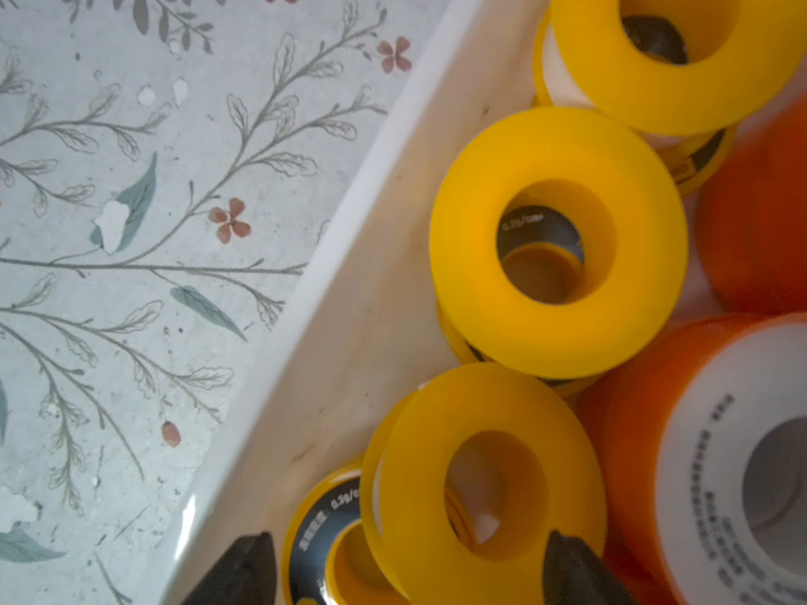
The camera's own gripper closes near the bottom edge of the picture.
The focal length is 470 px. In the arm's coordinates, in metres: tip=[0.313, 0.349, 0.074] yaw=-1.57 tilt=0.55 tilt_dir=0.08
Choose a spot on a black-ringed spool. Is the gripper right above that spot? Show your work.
Black-ringed spool: at (353, 585)
Going straight down, the gripper lands at: (409, 557)
Offset right in the image ≈ -0.018 m
Offset up in the image ≈ -0.020 m
Image right, in the arm's axes = (cos(yaw), sin(yaw)) = (cos(-1.57), sin(-1.57)) = (0.001, -1.000)
Image up, in the arm's axes = (-sin(yaw), cos(yaw)) = (1.000, 0.001)
Move = offset right × image right + offset up × image up = -0.018 × (0.001, -1.000) + (-0.020) × (1.000, 0.001) = (-0.020, 0.018) m
Goal = tip + move = (0.313, 0.349) + (-0.020, 0.018) = (0.293, 0.367) m
Distance to move = √((-0.020)² + 0.018²) = 0.027 m
Lined up (within 0.02 m)? 0.027 ≥ 0.02, so no
